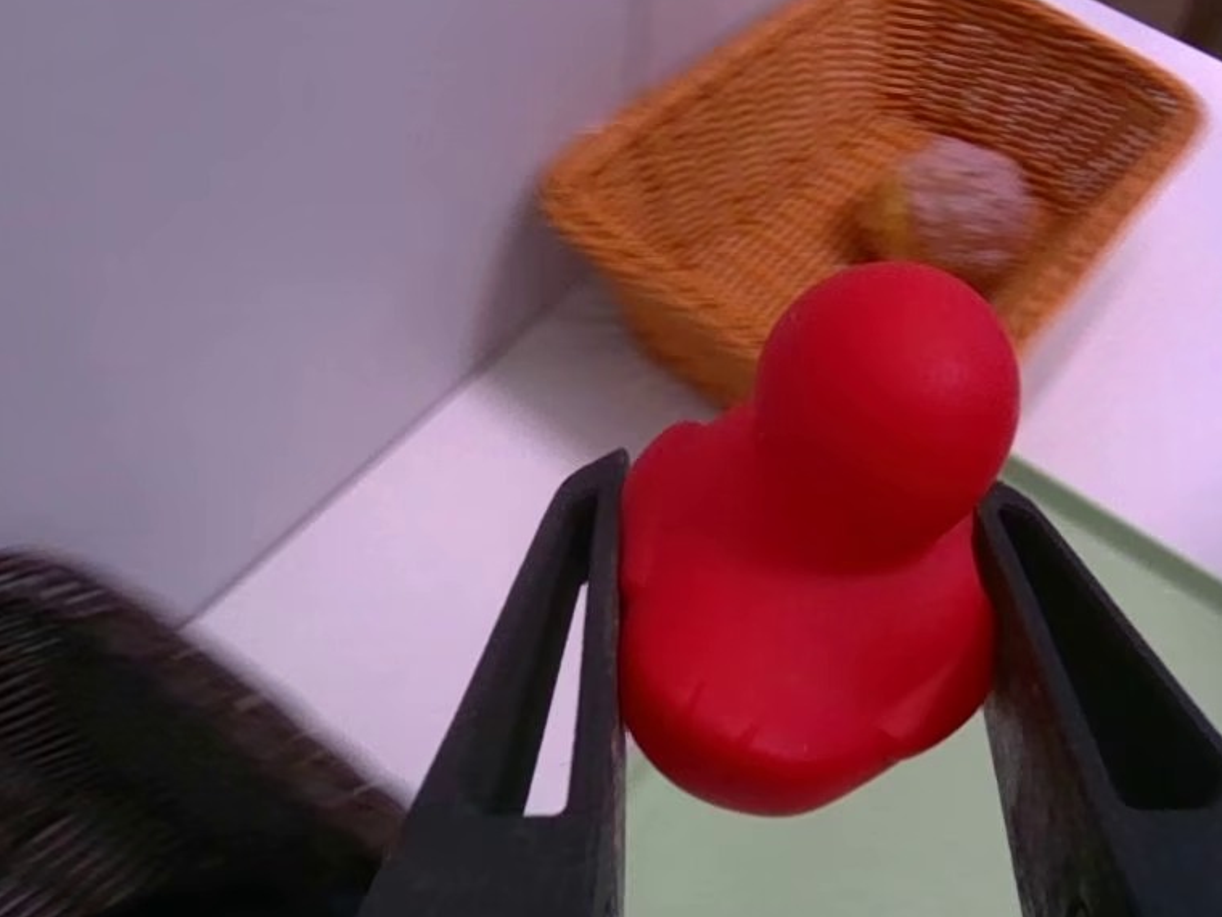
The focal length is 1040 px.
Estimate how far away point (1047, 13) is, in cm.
53.2
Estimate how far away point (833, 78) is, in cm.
53.9
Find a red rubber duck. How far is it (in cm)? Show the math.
Pixel: (803, 597)
Edges: (623, 516), (973, 553)
Size in pixels = √((973 - 623)² + (553 - 516)²) = 352 px
Real size ≈ 2.8 cm
Distance from the camera = focal length × real size / size in pixels = 1040 × 2.8 / 352 = 8.3 cm
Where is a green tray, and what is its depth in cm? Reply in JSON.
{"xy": [838, 903], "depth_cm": 36.4}
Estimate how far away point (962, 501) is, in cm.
7.2
